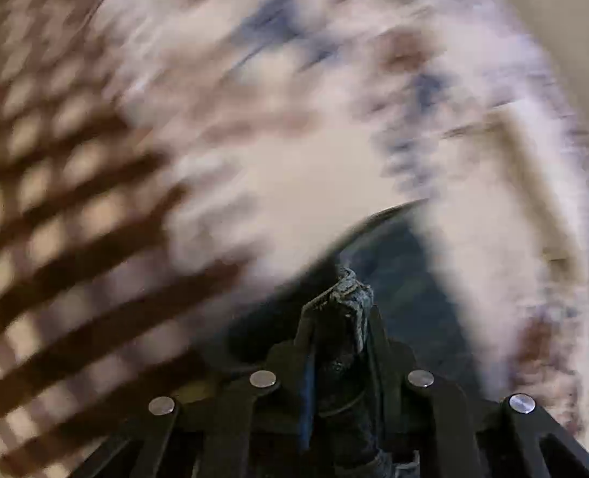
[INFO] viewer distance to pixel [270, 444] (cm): 6.6
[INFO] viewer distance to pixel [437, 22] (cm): 40.4
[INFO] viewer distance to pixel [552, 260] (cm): 36.3
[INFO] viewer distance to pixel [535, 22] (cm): 100.7
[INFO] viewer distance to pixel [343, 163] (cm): 20.7
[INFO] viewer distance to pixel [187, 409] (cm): 7.3
